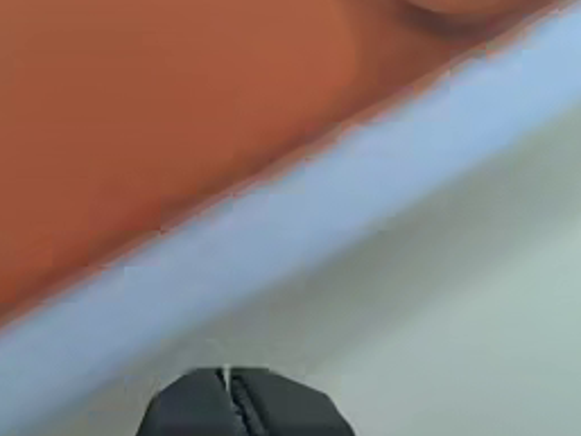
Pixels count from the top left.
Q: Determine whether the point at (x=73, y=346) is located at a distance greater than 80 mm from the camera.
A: Yes.
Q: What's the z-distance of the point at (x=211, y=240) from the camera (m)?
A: 0.104 m.
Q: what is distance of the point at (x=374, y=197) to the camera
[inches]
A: 4.4 in.
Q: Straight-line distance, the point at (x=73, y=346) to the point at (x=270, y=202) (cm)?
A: 2.9 cm.
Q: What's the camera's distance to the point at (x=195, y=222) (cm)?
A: 10.5 cm.
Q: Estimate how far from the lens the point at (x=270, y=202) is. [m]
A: 0.108 m.
